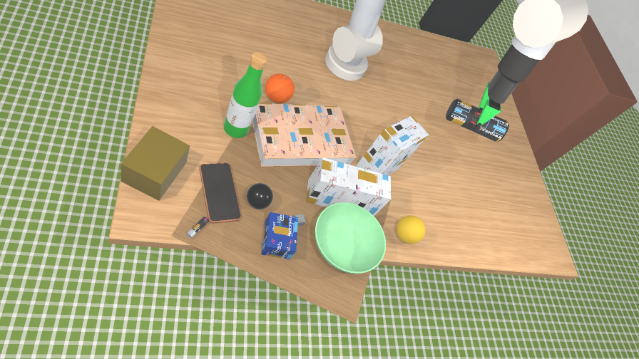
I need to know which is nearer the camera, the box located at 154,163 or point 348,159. The box located at 154,163
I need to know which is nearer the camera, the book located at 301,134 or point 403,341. The book located at 301,134
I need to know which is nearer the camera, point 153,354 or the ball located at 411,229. The ball located at 411,229
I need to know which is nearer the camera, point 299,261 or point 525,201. Point 299,261
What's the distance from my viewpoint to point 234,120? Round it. Approx. 40 inches
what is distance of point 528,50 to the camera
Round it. Approx. 35 inches
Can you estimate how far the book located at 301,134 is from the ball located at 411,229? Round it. Approx. 13 inches
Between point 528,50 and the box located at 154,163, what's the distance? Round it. Approx. 30 inches
